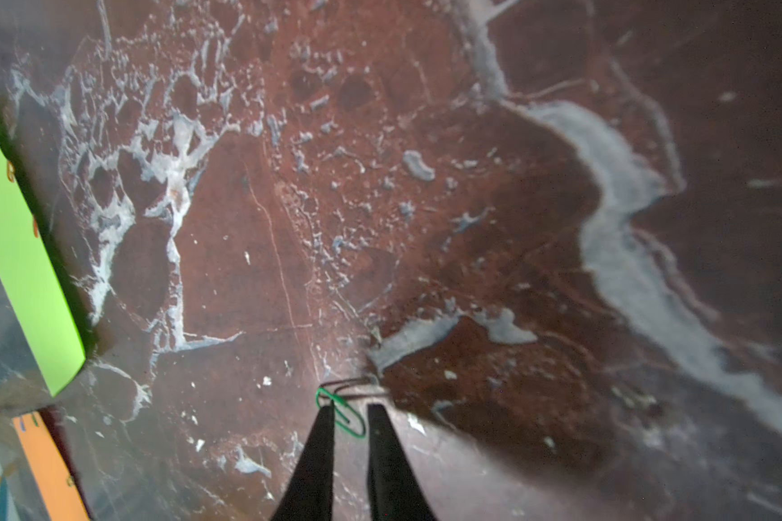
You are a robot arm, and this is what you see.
In the left-right direction, the lime green sheet at (19, 252) is displaced from the claw by 27.0 cm left.
Along where the gripper points, the separation between its tips and the lime green sheet at (19, 252) is 15.3 cm.
